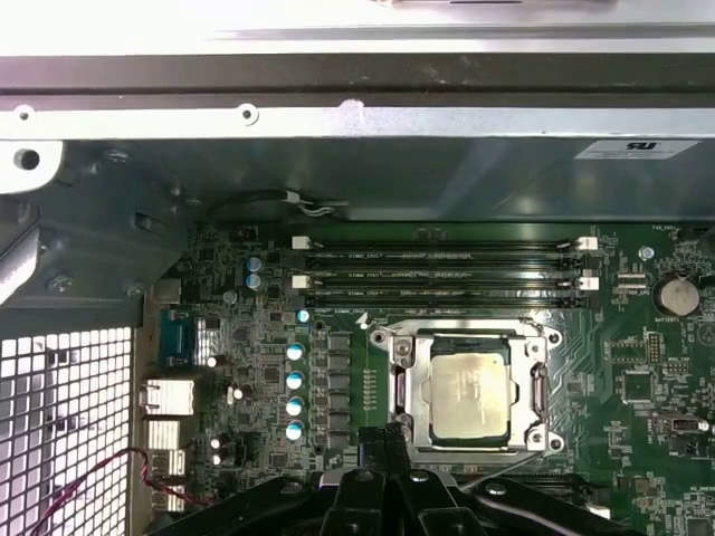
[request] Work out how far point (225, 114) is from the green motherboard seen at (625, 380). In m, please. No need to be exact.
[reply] Going straight from point (225, 114) to the green motherboard seen at (625, 380) covers 0.24 m.
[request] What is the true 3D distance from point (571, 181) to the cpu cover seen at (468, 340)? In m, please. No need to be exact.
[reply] The segment joining point (571, 181) and the cpu cover seen at (468, 340) has a length of 0.10 m.
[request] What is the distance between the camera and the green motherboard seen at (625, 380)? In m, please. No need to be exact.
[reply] The distance from the camera to the green motherboard seen at (625, 380) is 0.24 m.
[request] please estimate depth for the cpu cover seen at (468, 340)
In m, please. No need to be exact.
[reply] The camera's distance to the cpu cover seen at (468, 340) comes out to 0.24 m.
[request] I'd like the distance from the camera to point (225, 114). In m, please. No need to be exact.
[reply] The distance between the lens and point (225, 114) is 0.10 m.
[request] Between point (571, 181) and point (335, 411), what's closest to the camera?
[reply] Checking point (571, 181) against point (335, 411), the one with less depth is point (571, 181).
